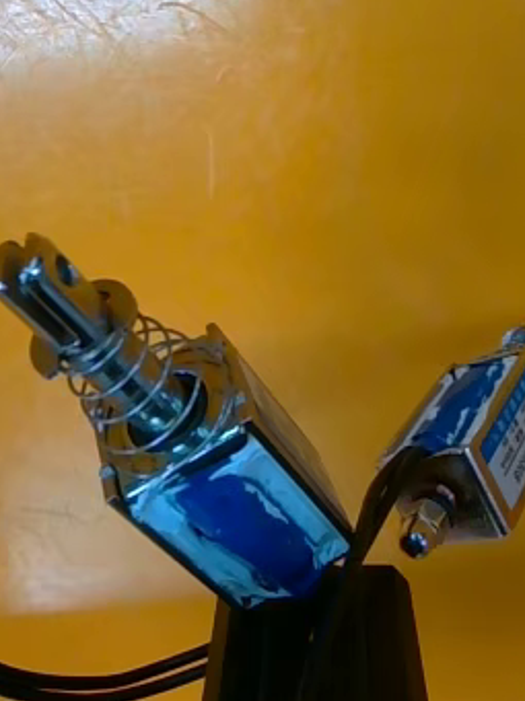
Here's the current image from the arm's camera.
**What's the camera depth reading for the point at (3, 506)? In centimeters, please.**
Somewhere near 17.4 cm.

**The point at (85, 593) closer than the point at (202, 3)? Answer yes or no.**
No.

**Please give distance of the point at (202, 3) from the point at (85, 593). In centimeters, please.**
Best guess: 12.3 cm.

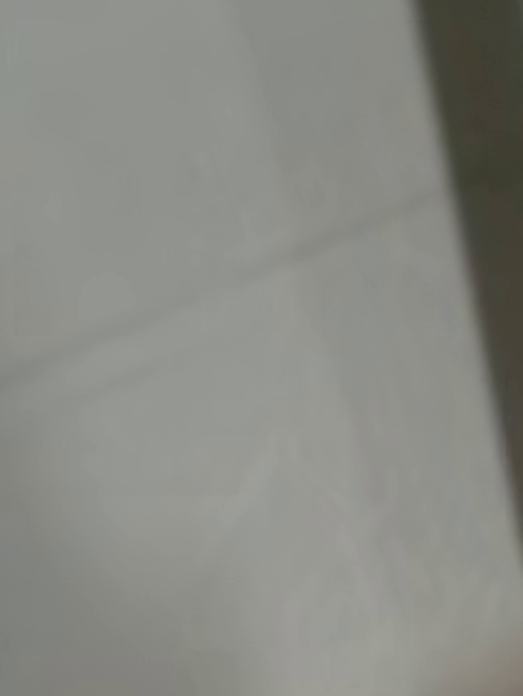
**What's the camera depth reading for the point at (366, 576)? In centimeters, please.**
Somewhere near 22.3 cm.

**Please give distance of the point at (469, 371) from the point at (3, 215). In centimeters, please.**
Best guess: 10.4 cm.

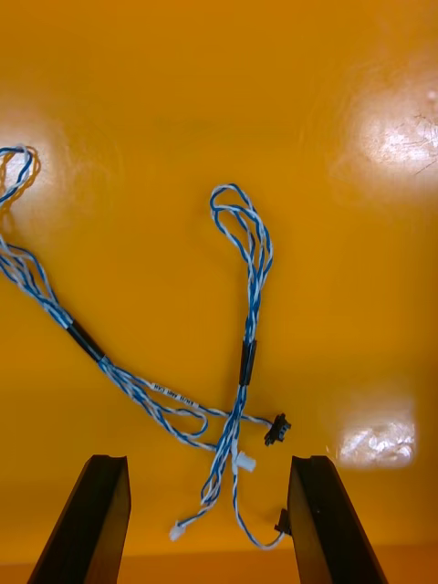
**What's the camera depth reading for the point at (67, 182)? In centimeters, please.**
Somewhere near 13.9 cm.

**Please give distance of the point at (224, 321) from the point at (67, 360). In centimeters, please.**
Best guess: 7.1 cm.

